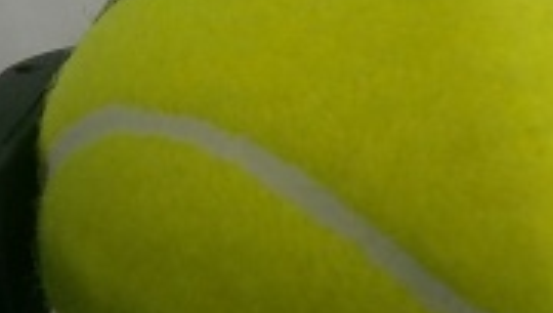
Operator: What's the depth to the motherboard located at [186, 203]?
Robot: Not in the image
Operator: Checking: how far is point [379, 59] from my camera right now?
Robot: 58 millimetres
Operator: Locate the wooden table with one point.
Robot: Can't see any wooden table
